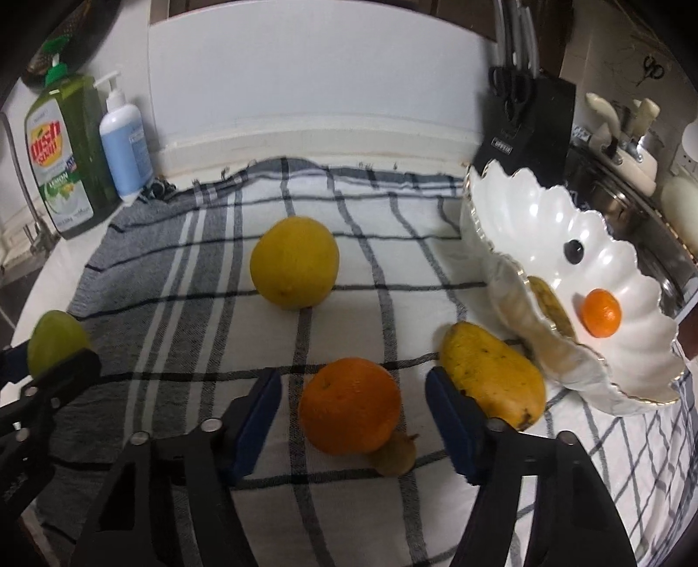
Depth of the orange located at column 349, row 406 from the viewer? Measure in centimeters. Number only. 10.1
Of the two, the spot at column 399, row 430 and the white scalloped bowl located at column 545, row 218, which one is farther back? white scalloped bowl located at column 545, row 218
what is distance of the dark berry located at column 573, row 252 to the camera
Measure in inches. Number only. 9.3
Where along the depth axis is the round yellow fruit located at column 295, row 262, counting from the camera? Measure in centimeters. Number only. 14.2
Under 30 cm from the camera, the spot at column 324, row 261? Yes
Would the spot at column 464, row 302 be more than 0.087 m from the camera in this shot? Yes
